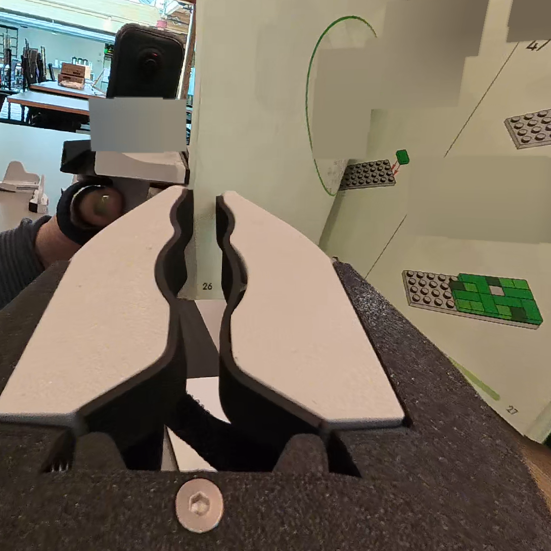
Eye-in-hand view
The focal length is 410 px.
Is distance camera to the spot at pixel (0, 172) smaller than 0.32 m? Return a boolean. False
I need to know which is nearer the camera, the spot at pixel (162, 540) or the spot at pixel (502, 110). The spot at pixel (162, 540)
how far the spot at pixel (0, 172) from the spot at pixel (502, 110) 0.921 m
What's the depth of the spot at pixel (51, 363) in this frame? 0.067 m
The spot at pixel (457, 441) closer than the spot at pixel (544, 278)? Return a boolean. True
